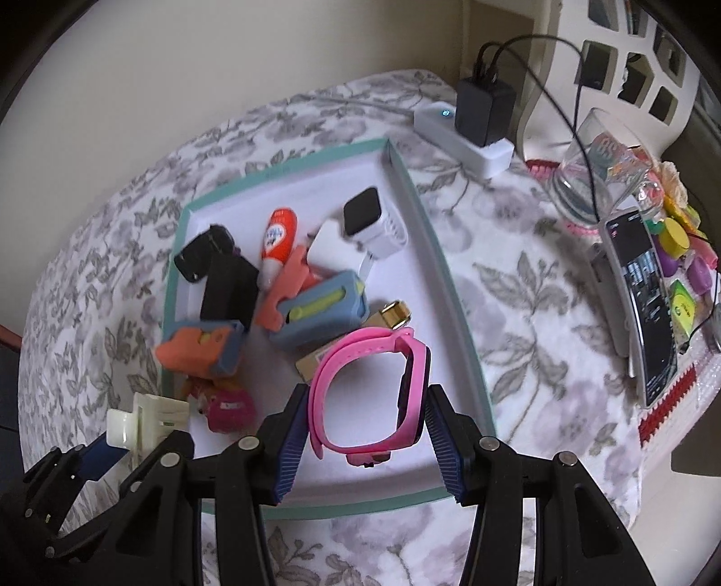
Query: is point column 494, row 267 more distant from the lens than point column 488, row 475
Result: yes
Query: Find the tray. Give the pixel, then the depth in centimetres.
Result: column 443, row 271, 18 centimetres
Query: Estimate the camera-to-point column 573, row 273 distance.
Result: 19 centimetres
